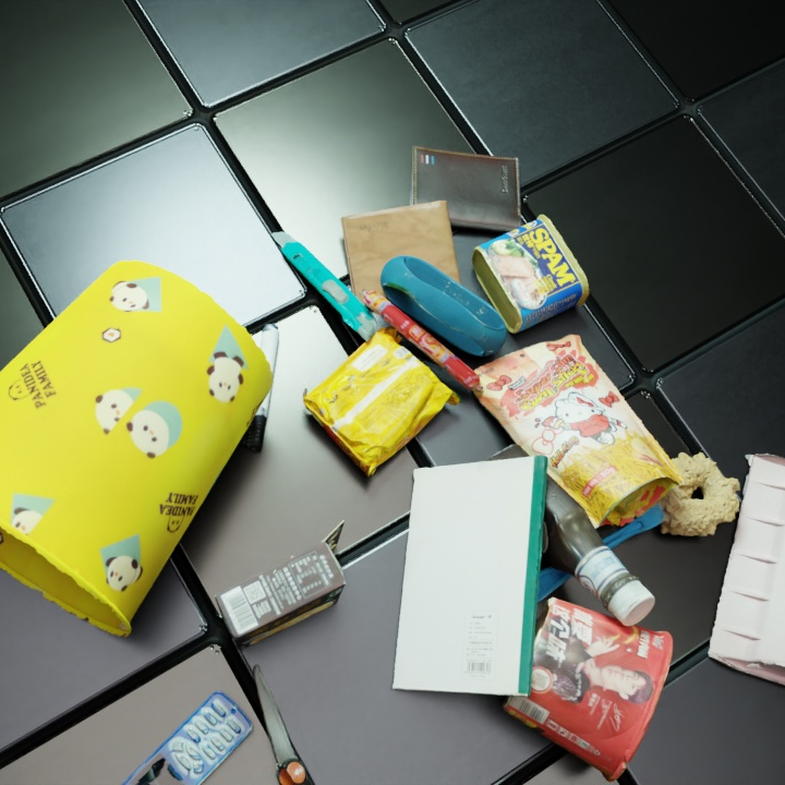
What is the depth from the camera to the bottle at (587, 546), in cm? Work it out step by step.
Edges: (546, 483), (650, 611)
Real size across the line of sight: about 15.0 cm
Size in the image = sqrt((650 - 546)^2 + (611 - 483)^2) = 165 px
Focal length: about 1000 px
Depth = focal length * real size / size in the image = 1000 * 15.0 / 165 = 90.9 cm
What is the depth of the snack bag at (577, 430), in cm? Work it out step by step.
Edges: (515, 350), (640, 515)
Real size across the line of sight: about 20.1 cm
Size in the image = sqrt((640 - 515)^2 + (515 - 350)^2) = 207 px
Depth = focal length * real size / size in the image = 1000 * 20.1 / 207 = 97.1 cm
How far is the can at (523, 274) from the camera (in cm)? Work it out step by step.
Edges: (485, 295), (571, 252)
Real size across the line of sight: about 10.0 cm
Size in the image = sqrt((571 - 485)^2 + (295 - 252)^2) = 96 px
Depth = focal length * real size / size in the image = 1000 * 10.0 / 96 = 104.2 cm
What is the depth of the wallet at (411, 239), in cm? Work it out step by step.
Edges: (345, 256), (453, 240)
Real size across the line of sight: about 11.4 cm
Size in the image = sqrt((453 - 345)^2 + (256 - 240)^2) = 109 px
Depth = focal length * real size / size in the image = 1000 * 11.4 / 109 = 104.6 cm
